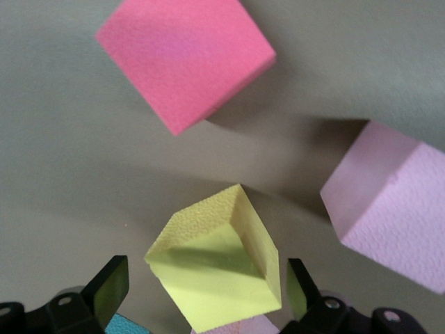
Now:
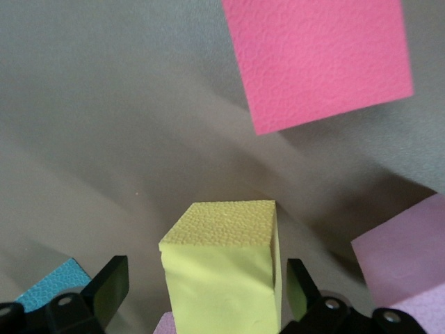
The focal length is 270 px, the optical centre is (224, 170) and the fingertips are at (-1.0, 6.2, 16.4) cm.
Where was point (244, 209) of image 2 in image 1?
[213, 201]
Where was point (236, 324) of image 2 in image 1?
[237, 301]
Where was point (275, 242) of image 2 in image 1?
[247, 218]
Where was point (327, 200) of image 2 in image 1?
[283, 164]
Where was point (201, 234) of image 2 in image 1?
[177, 236]
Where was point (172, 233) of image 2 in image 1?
[154, 245]
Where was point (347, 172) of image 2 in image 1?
[288, 134]
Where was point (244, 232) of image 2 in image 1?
[211, 220]
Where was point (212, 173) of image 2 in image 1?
[178, 182]
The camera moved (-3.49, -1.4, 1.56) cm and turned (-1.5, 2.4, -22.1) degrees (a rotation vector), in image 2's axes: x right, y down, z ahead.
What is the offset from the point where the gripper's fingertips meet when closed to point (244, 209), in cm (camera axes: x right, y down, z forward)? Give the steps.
In image 1: (213, 201)
Lens distortion: small
Without the rotation = (213, 201) rotated by (1.5, -2.4, 22.1) degrees = (192, 186)
Disparity in x = 192 − 244 = -52 px
Pixels from centre = 192 − 224 = -32 px
Depth = (focal length × move right − pixels from centre × move ahead) ÷ disparity = (270 × (-3.49) − (-32) × 1.56) ÷ (-52) = (-942.3 − (-49.92)) ÷ (-52) = -892.38 ÷ (-52) = 17.2 cm
Right of the camera = (x − centre x) × depth ÷ focal length = (244 − 224) × 17.2 ÷ 270 = 1.3 cm
Down from the camera = (y − centre y) × depth ÷ focal length = (209 − 170) × 17.2 ÷ 270 = 2.5 cm
Offset = (right, down, depth) − fingertips = (1.3, 2.5, 17.2) − (-1.0, 6.2, 16.4) = (2.3, -3.7, 0.8) cm
Between the fingers? no
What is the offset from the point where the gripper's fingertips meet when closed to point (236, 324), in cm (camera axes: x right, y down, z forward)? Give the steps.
In image 1: (237, 301)
Lens distortion: small
Without the rotation = (237, 301) rotated by (1.5, -2.4, 22.1) degrees = (177, 286)
Disparity in x = 177 − 236 = -59 px
Pixels from centre = 177 − 224 = -47 px
Depth = (focal length × move right − pixels from centre × move ahead) ÷ disparity = (270 × (-3.49) − (-47) × 1.56) ÷ (-59) = (-942.3 − (-73.32)) ÷ (-59) = -868.98 ÷ (-59) = 14.7 cm
Right of the camera = (x − centre x) × depth ÷ focal length = (236 − 224) × 14.7 ÷ 270 = 0.7 cm
Down from the camera = (y − centre y) × depth ÷ focal length = (324 − 170) × 14.7 ÷ 270 = 8.4 cm
Offset = (right, down, depth) − fingertips = (0.7, 8.4, 14.7) − (-1.0, 6.2, 16.4) = (1.7, 2.2, -1.7) cm
Between the fingers? no
